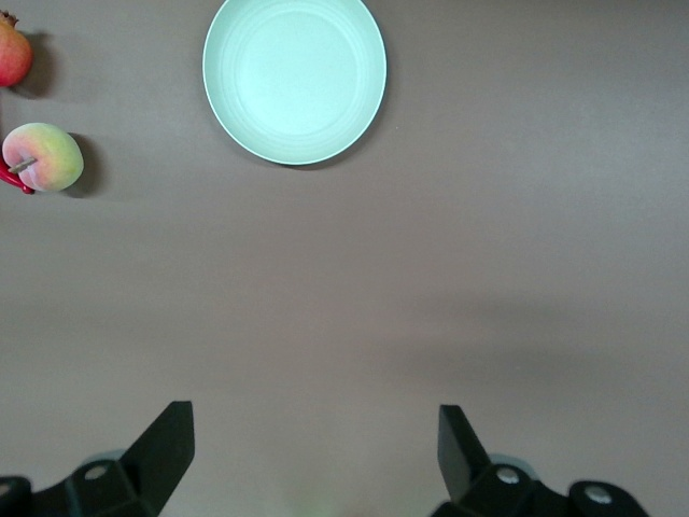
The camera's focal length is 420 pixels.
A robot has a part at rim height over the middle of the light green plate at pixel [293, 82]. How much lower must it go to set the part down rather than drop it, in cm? Roughly 1.7 cm.
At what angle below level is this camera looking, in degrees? Roughly 81°.
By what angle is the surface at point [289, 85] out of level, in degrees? Roughly 1°.
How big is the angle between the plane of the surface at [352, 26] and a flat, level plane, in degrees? Roughly 22°.
